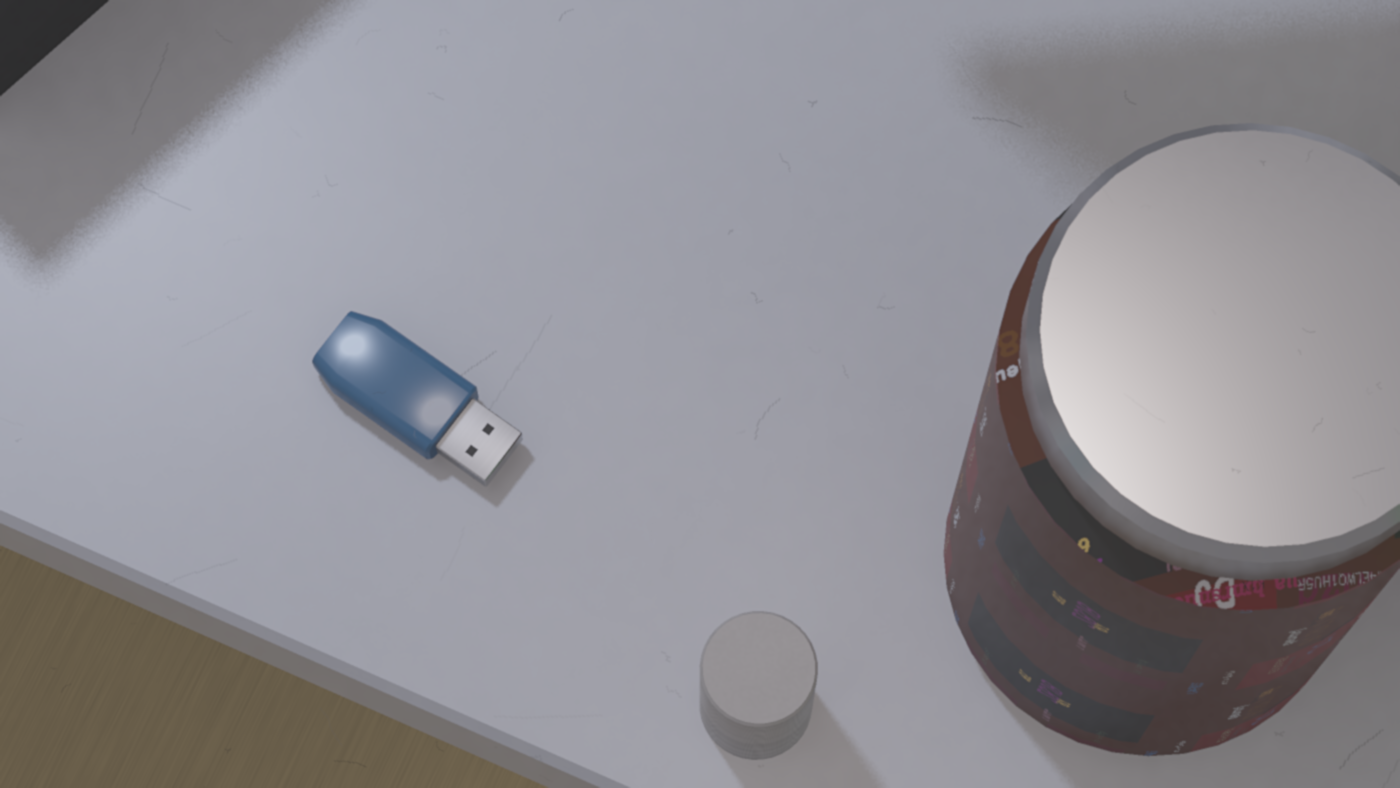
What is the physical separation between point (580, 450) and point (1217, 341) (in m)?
0.177

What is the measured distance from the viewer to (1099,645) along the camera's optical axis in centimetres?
57.5

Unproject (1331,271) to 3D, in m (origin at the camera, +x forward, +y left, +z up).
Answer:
(0.526, -0.096, 0.019)

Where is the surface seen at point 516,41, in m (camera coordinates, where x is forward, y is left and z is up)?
(0.691, 0.037, 0.070)

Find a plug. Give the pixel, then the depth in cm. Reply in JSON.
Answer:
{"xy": [414, 396], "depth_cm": 66.0}

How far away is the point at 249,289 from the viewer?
26.60 inches

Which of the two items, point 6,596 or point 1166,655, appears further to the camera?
point 6,596

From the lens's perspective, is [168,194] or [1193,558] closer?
[1193,558]

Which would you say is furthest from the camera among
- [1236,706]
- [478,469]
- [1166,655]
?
[478,469]

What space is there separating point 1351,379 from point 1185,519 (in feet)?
0.111

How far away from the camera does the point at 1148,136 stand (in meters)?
0.685

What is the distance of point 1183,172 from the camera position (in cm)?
53.0

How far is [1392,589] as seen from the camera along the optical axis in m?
0.659

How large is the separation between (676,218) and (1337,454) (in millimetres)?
196

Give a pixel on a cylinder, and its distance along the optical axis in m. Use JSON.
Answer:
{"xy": [757, 684], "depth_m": 0.620}

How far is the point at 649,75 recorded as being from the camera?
0.689 meters

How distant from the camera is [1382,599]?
65.8cm

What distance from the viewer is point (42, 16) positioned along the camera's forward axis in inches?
26.56

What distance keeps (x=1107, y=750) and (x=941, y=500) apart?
0.058m
